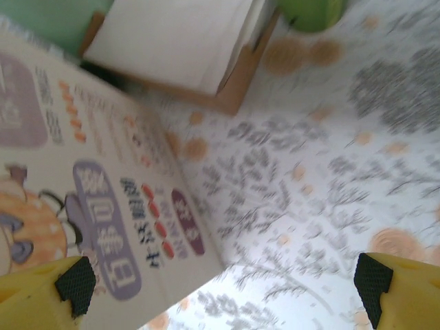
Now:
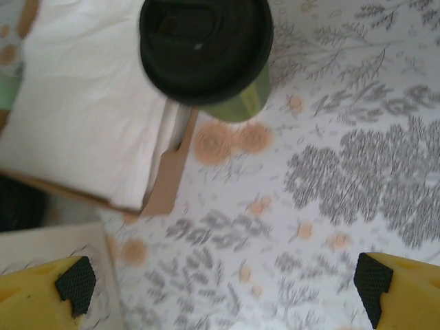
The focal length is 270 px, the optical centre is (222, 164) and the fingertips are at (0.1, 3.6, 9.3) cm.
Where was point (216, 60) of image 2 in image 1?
out of view
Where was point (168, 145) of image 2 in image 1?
[250, 38]
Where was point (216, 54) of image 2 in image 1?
out of view
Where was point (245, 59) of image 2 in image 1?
out of view
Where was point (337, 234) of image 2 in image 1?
[395, 142]
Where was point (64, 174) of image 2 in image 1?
[147, 67]
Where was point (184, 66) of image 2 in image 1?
out of view
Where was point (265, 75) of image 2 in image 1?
out of view
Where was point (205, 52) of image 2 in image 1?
out of view
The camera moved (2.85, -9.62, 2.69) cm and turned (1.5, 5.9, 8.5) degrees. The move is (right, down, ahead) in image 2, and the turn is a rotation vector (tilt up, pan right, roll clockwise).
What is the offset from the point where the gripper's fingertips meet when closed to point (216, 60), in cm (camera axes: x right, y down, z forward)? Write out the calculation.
Match in image 1: out of view, so can't triangulate
Estimated depth ≈ 14.9 cm
Right of the camera = (x - centre x) × depth / focal length = (216 - 222) × 14.9 / 270 = -0.3 cm
Down from the camera = (y - centre y) × depth / focal length = (60 - 164) × 14.9 / 270 = -5.7 cm
From the fingertips = (right, down, depth) - fingertips = (-0.3, -5.7, 14.9) - (0.1, 3.6, 9.3) = (-0.4, -9.3, 5.6) cm
Between the fingers? no
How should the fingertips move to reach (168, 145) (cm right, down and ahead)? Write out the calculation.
Match in image 1: (250, 38)
Lens distortion: small
Without the rotation = (250, 38) rotated by (-1.5, -5.9, -8.5) degrees = (204, 46)
Shift in y = 46 - 145 = -99 px
Pixels from centre = 46 - 164 = -118 px
Depth = (focal length × move down - pixels from centre × move ahead) / shift = (270 × (-9.62) - (-118) × 2.69) / (-99) = (-2597.4 - (-317.42)) / (-99) = -2279.98 / (-99) = 23.0 cm
Right of the camera = (x - centre x) × depth / focal length = (168 - 222) × 23.0 / 270 = -4.6 cm
Down from the camera = (y - centre y) × depth / focal length = (145 - 164) × 23.0 / 270 = -1.6 cm
From the fingertips = (right, down, depth) - fingertips = (-4.6, -1.6, 23.0) - (0.1, 3.6, 9.3) = (-4.7, -5.2, 13.7) cm
Between the fingers? no
